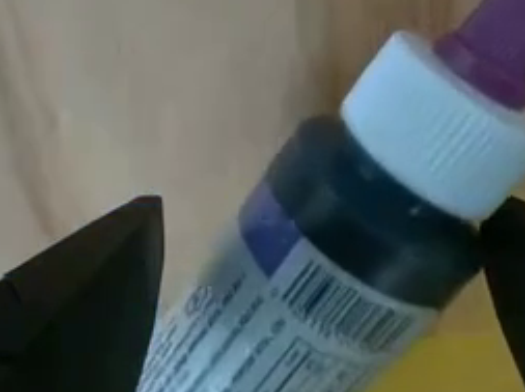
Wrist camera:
Could a parallel gripper set to 2.7 cm close around the white cap at <457, 146>?
1) Yes
2) No
Answer: 1
How long is it, the white cap at <457, 146>?
1) 1.3 cm
2) 2.4 cm
3) 0.7 cm
4) 4.2 cm
Answer: 2
